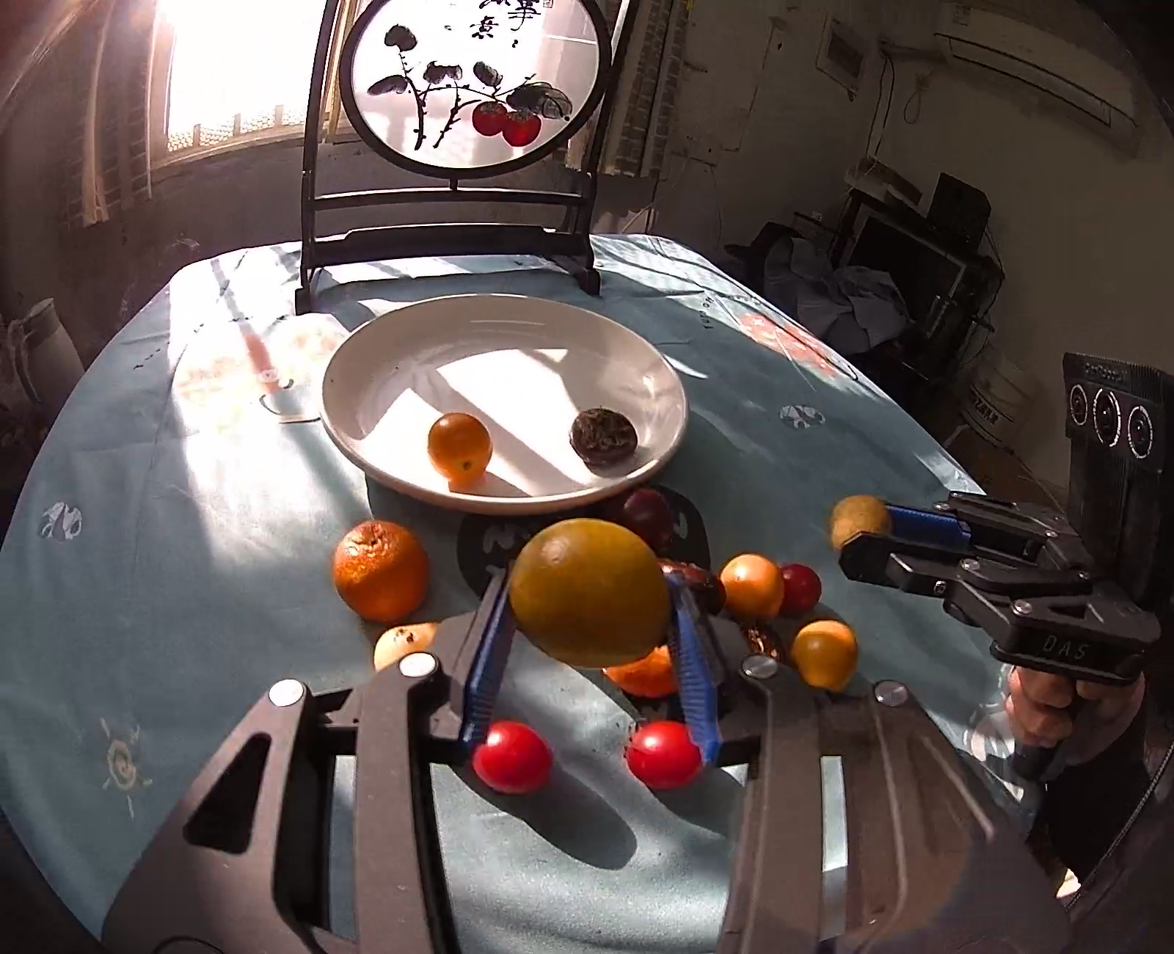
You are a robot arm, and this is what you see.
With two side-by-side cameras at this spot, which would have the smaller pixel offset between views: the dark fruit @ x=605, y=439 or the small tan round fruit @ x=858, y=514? the dark fruit
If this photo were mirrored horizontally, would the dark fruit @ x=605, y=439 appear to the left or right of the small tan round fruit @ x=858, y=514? right
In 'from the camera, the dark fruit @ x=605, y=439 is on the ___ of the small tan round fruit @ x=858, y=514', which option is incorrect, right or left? right
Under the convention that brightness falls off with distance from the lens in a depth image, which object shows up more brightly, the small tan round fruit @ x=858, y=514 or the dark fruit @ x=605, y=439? the small tan round fruit
